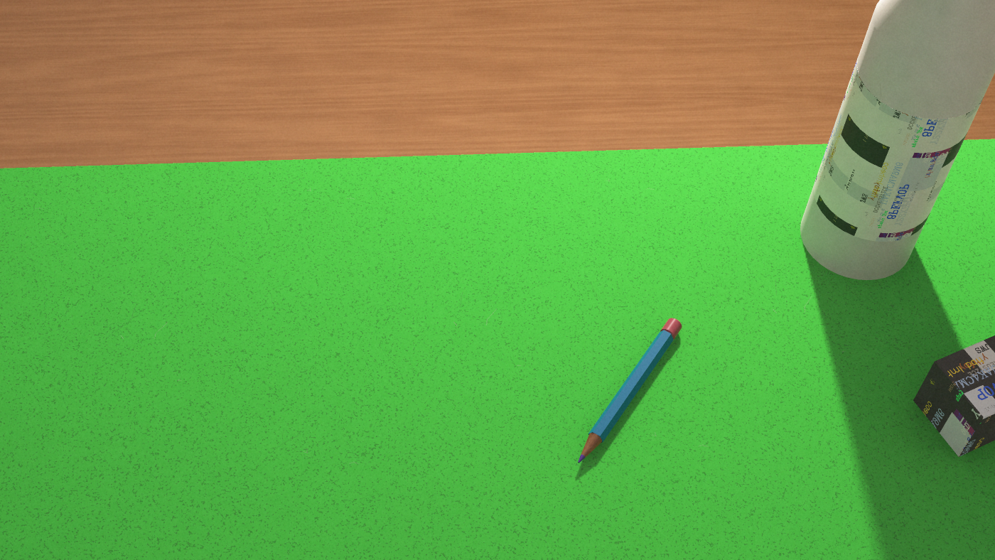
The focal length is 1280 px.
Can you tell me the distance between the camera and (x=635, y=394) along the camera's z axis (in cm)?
78.6

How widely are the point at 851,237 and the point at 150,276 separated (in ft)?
1.49

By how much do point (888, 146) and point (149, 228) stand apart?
18.80 inches

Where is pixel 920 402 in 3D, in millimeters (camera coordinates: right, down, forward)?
(261, 76, 792)

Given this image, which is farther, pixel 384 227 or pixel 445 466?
pixel 384 227

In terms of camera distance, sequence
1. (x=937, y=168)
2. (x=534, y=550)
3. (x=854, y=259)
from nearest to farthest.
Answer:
(x=534, y=550)
(x=937, y=168)
(x=854, y=259)

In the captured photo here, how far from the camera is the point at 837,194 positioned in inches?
32.15

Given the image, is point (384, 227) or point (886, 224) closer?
point (886, 224)

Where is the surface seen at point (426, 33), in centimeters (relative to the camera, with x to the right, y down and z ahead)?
(-10.7, -37.2, 193.3)

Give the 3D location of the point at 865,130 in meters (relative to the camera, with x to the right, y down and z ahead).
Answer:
(0.221, -0.090, 0.769)

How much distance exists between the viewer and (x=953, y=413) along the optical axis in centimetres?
76.4

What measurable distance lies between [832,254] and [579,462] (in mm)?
234

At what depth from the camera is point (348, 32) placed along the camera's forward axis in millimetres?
1926

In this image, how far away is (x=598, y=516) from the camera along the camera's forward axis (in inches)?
29.11

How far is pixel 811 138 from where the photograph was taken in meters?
1.83

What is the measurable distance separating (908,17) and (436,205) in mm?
333

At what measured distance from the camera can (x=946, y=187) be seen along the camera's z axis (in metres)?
0.91

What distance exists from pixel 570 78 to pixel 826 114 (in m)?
0.38

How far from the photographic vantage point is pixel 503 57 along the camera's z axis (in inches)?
75.01

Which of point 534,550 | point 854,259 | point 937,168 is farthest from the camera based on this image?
point 854,259

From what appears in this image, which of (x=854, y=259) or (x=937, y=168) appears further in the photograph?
(x=854, y=259)

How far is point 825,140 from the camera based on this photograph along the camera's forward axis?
182.6 cm

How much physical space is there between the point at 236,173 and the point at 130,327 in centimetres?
14.4
